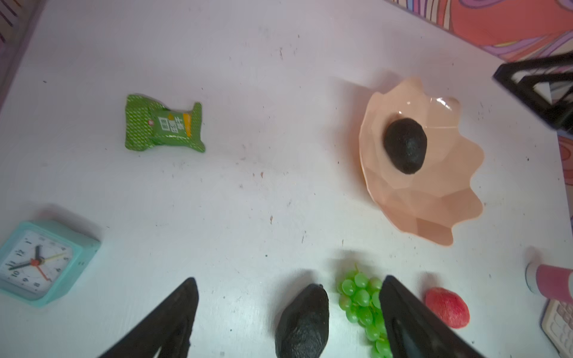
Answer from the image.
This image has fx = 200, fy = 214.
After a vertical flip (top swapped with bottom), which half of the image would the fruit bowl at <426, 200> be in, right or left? right
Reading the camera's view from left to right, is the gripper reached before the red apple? yes
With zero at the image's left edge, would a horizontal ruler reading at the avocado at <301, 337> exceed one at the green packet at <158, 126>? yes
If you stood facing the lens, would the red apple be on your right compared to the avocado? no
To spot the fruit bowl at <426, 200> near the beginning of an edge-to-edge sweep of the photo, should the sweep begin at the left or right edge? right
